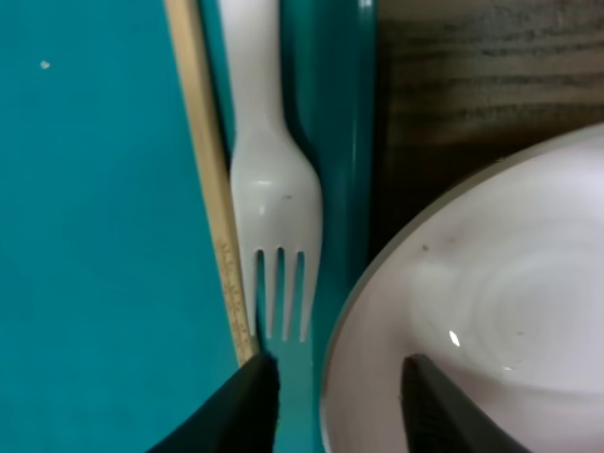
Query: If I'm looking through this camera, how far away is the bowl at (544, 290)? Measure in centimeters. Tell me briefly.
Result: 10.8 cm from the camera.
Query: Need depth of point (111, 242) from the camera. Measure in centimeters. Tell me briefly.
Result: It's about 13.2 cm away.
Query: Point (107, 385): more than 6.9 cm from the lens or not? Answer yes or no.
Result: Yes
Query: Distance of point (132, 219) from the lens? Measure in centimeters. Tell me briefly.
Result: It's roughly 12.8 cm from the lens.
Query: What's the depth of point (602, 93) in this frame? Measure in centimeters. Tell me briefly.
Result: About 9.2 cm from the camera.
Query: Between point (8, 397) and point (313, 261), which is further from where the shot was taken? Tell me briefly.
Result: It's point (8, 397).
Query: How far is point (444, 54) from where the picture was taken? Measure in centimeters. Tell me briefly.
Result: That's 9.7 cm.
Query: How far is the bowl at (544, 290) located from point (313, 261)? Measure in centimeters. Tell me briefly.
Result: Straight line: 6.5 cm.
